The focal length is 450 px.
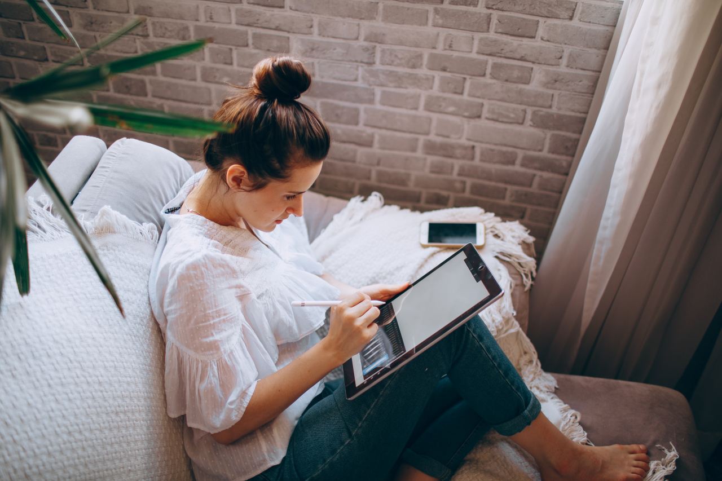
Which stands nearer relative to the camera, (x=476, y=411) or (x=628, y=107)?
(x=476, y=411)

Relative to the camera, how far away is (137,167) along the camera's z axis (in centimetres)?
110

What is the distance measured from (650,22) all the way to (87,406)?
1.47 meters

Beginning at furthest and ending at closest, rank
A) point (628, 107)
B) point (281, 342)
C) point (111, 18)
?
point (111, 18) → point (628, 107) → point (281, 342)

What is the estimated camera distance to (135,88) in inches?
67.7

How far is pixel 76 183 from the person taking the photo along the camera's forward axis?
3.49ft

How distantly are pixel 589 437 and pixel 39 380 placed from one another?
1148 millimetres

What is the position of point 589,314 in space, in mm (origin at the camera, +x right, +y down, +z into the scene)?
(724, 234, 1413)

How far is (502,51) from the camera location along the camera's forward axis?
4.90ft

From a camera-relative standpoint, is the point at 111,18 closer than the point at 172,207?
No

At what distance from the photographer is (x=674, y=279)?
129cm

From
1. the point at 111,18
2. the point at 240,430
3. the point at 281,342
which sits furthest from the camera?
the point at 111,18

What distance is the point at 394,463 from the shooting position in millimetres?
959

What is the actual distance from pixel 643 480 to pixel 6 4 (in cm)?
241

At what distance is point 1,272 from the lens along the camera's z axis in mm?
384

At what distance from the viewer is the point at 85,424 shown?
2.30 ft

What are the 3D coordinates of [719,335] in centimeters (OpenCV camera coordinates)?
(110, 29, 137)

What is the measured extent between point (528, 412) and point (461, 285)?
0.32 meters

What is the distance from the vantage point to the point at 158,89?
1.71 meters

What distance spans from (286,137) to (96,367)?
52 cm

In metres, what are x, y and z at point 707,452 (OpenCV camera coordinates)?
(1.13, 0.69, 1.45)

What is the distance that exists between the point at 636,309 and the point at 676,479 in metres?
0.51

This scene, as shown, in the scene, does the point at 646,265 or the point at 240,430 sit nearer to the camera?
the point at 240,430
